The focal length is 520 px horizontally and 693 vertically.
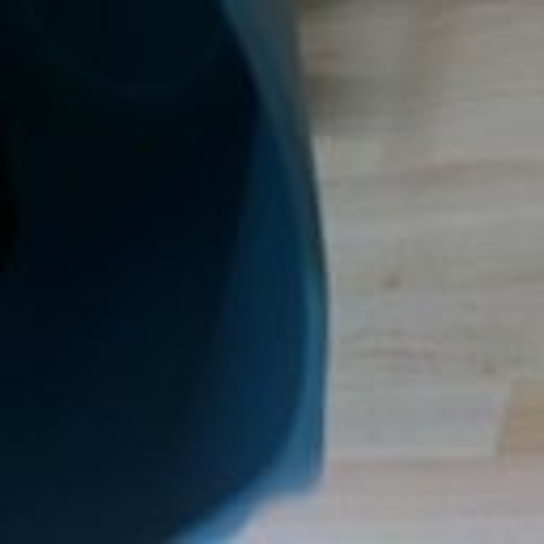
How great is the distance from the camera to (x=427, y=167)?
0.166 m

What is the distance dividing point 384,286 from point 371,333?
0.017m

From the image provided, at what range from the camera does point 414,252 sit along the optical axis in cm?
18.1

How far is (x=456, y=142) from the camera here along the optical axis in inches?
6.40

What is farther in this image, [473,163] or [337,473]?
[337,473]

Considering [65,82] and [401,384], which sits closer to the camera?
[65,82]

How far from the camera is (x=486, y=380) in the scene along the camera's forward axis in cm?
21.0

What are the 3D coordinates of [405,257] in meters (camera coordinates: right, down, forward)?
(0.046, -0.003, 0.182)

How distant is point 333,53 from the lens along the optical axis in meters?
0.149

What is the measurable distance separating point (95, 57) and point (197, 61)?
2.9 cm

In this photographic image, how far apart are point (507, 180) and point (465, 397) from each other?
7.5cm

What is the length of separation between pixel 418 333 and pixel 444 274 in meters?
0.022

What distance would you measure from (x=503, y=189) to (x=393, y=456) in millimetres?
102

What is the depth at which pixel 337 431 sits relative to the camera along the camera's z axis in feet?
0.727

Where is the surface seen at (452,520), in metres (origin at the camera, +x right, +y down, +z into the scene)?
(0.085, 0.089, 0.251)

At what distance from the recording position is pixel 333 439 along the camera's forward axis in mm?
224

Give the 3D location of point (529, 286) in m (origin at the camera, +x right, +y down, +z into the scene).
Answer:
(0.091, 0.004, 0.188)

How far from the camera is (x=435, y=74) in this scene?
0.502ft

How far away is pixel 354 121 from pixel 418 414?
104 millimetres

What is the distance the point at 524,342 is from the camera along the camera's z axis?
20.1 cm
